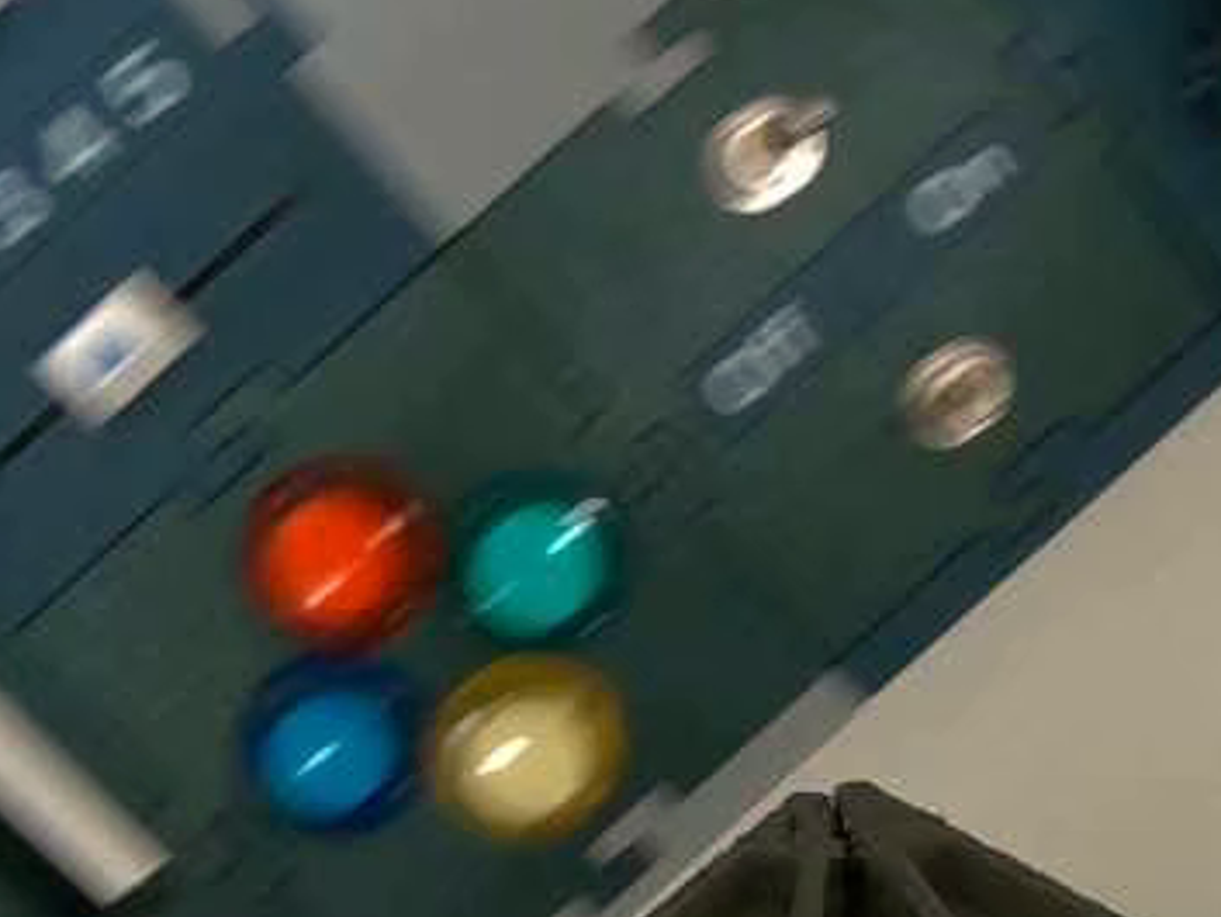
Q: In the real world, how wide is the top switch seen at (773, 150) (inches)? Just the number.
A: 0.8
